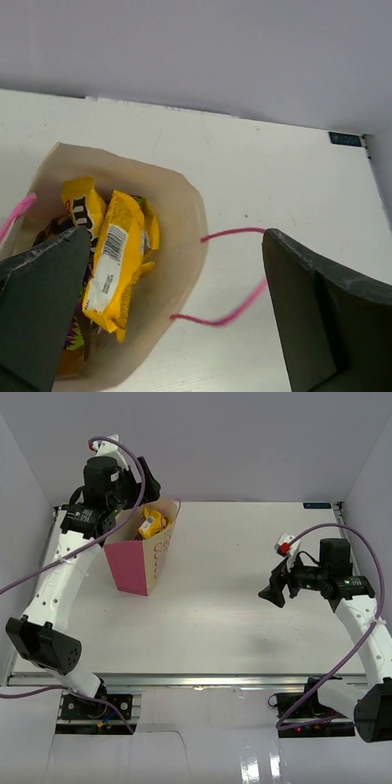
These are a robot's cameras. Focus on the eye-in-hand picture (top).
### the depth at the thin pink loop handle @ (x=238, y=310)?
Approximately 54.4 cm.

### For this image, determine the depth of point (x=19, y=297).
Approximately 8.8 cm.

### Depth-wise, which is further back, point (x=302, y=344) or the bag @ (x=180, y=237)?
The bag @ (x=180, y=237).

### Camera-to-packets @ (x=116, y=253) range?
Approximately 27.2 cm.

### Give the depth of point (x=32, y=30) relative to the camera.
Approximately 43.4 cm.

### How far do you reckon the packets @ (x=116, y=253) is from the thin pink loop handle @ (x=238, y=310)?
Approximately 33.9 cm.

